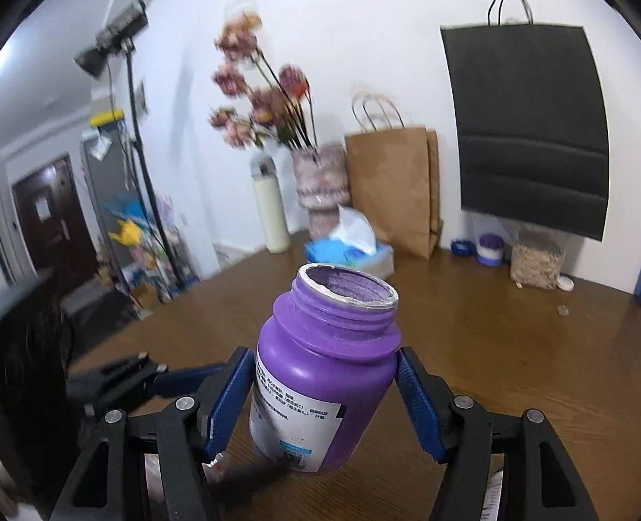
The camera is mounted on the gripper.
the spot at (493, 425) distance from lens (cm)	5.7
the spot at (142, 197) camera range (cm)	214.0
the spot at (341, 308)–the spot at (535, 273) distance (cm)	44.2
